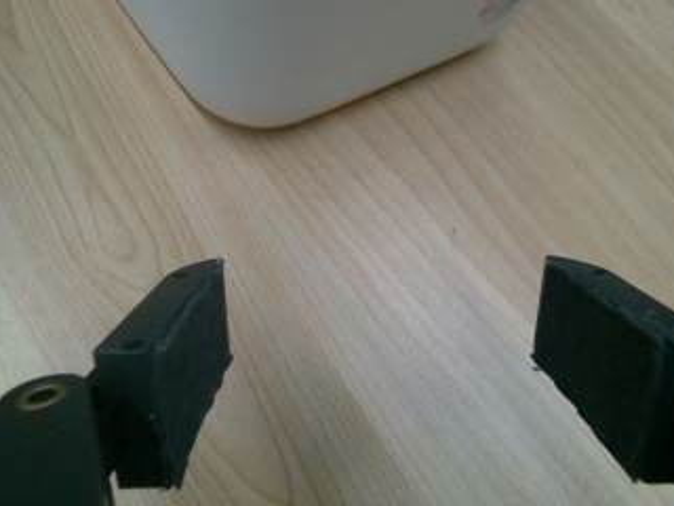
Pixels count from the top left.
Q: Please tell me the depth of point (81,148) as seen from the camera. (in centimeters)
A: 16.3 centimeters from the camera.
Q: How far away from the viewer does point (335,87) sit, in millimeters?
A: 170 millimeters from the camera.
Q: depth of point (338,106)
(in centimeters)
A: Looks like 18.4 centimeters.
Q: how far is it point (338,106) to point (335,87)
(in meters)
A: That's roughly 0.014 meters.
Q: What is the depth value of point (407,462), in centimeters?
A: Looks like 14.3 centimeters.
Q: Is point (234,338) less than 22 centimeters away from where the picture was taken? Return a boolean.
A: True
